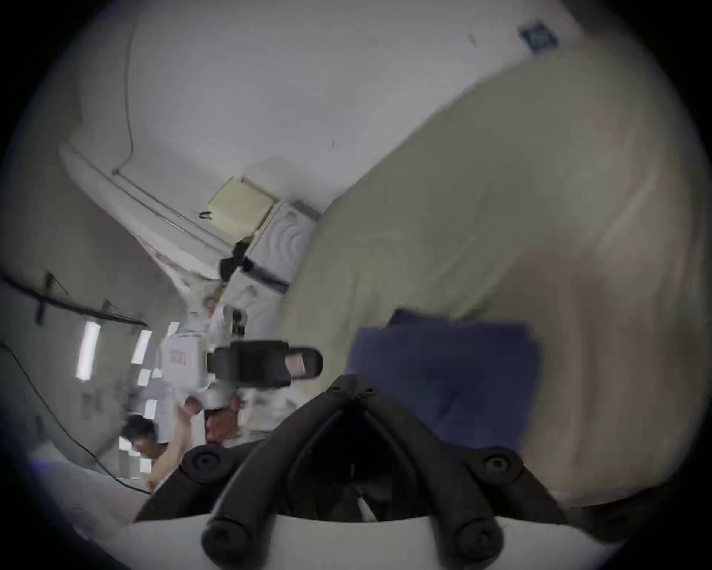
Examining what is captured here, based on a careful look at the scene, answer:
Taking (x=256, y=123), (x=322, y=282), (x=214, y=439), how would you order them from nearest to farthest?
(x=214, y=439), (x=322, y=282), (x=256, y=123)

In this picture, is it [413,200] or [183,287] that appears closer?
[413,200]

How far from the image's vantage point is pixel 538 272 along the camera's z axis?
0.520ft

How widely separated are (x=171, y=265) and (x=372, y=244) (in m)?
3.356

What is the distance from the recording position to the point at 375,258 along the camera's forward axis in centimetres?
46.1

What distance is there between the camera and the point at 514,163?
0.770ft

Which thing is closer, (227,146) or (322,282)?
(322,282)

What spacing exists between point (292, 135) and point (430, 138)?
91.9cm

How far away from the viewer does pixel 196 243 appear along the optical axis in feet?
5.679

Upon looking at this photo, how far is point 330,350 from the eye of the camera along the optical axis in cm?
43.6

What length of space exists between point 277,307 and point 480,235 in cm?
120.1

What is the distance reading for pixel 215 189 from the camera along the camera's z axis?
5.528 feet

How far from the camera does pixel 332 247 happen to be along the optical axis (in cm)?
80.8

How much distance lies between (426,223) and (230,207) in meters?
1.537

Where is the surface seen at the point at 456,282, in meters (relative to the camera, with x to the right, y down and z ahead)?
(0.127, -0.003, 0.248)

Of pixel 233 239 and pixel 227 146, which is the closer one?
pixel 227 146

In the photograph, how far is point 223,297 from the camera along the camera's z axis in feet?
3.600

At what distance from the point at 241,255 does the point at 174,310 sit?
13.575 ft

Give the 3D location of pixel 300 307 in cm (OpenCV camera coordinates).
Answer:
(-20.8, 8.4, 77.2)

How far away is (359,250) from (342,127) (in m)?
0.893

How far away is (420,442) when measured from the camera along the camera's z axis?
0.053 meters

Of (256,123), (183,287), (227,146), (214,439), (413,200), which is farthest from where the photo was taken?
(183,287)

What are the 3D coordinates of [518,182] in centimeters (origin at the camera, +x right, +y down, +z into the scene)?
(23.2, -14.7, 21.8)
